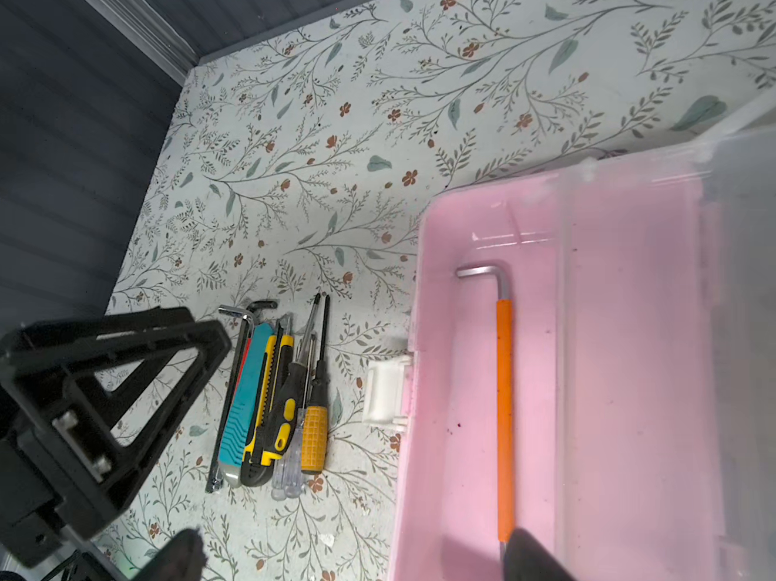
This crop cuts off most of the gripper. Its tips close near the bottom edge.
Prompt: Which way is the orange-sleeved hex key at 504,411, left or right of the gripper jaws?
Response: right

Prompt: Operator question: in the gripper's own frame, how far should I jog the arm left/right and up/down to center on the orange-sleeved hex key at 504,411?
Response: right: 11.0 cm and down: 8.8 cm

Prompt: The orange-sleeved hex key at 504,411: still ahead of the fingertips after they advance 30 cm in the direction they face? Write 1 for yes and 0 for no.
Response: 0

